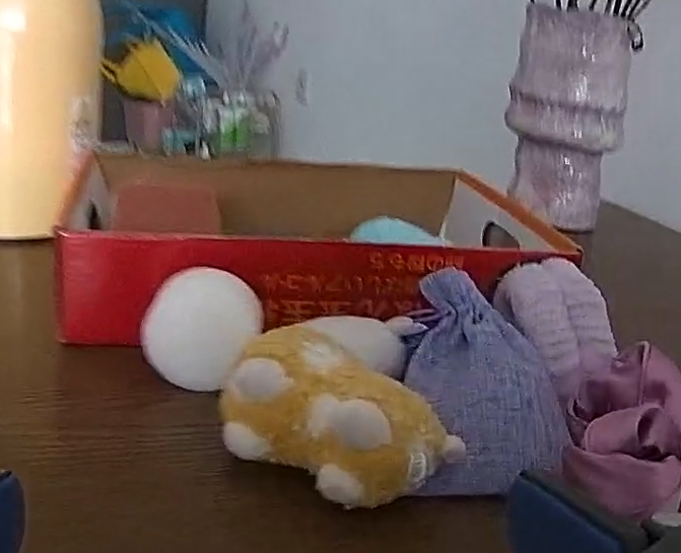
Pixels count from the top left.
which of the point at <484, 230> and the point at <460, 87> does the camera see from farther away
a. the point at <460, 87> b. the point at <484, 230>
a

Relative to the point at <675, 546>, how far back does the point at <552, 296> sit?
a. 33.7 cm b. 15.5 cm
a

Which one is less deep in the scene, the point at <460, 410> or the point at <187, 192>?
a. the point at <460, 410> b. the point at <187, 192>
a

